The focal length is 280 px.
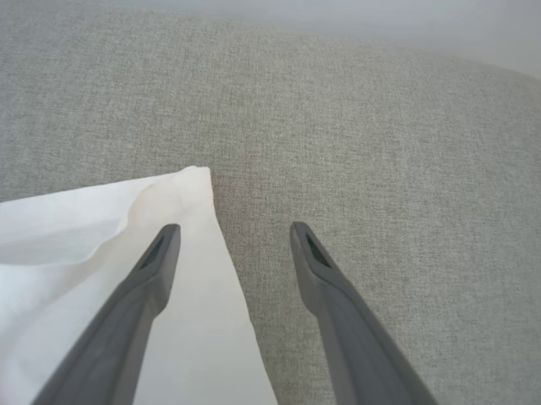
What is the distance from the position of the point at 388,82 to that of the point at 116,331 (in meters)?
0.191

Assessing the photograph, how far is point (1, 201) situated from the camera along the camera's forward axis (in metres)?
0.109

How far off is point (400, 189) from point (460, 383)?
10.0cm

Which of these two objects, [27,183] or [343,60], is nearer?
[27,183]

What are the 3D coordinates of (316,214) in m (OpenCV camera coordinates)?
(0.023, 0.006, 0.137)

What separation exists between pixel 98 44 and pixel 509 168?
9.85 inches

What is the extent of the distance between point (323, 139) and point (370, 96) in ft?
0.148

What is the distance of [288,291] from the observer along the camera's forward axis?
123 mm

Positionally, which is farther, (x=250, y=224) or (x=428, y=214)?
(x=428, y=214)

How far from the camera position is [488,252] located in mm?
154

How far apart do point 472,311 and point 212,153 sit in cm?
15.4

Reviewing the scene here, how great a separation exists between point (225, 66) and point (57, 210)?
11.4 centimetres

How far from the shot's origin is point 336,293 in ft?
0.253

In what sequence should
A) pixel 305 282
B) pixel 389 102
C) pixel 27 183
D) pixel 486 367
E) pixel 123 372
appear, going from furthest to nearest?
pixel 389 102 → pixel 486 367 → pixel 27 183 → pixel 305 282 → pixel 123 372

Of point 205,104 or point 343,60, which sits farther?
point 343,60

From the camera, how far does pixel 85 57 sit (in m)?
0.143

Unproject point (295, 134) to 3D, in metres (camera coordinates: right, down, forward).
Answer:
(0.013, -0.036, 0.150)

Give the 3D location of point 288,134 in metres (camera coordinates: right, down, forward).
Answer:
(0.009, -0.036, 0.149)

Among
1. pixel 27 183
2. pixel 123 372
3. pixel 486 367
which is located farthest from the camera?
pixel 486 367

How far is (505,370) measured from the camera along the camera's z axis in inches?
5.43

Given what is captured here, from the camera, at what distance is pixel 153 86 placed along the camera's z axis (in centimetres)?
14.4

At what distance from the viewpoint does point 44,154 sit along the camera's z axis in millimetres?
120

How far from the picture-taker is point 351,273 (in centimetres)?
13.2
